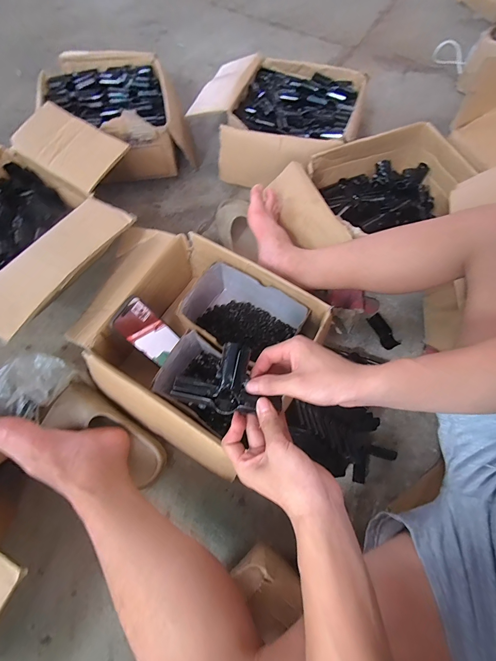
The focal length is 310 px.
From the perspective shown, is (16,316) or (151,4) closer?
(16,316)

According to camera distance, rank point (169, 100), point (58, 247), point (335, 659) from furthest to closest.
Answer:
point (169, 100), point (58, 247), point (335, 659)

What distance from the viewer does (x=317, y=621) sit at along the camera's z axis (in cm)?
25.4

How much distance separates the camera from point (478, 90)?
39.50 inches

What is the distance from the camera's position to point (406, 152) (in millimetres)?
777

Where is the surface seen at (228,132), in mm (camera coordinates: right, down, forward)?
(-48, -477, 739)

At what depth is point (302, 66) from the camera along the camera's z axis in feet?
2.841

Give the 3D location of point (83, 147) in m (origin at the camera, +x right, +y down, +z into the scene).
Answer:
(-0.358, -0.399, 0.669)

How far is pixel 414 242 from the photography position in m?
0.479

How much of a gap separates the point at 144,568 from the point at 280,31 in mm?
1638

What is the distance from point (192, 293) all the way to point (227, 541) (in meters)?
0.431

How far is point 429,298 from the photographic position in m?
0.636

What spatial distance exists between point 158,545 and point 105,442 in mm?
172

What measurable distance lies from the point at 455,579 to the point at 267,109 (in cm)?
98.6

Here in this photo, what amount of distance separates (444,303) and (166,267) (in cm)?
56.1

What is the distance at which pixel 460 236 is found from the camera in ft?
1.441

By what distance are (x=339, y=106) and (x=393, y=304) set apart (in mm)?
576

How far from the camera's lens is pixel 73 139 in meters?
0.676

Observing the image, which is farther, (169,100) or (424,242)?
(169,100)

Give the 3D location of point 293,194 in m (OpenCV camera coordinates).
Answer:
(0.100, -0.299, 0.674)

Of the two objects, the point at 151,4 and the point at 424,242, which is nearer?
the point at 424,242

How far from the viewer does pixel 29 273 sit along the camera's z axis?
52.6 cm

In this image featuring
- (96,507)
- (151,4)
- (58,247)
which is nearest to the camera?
(96,507)
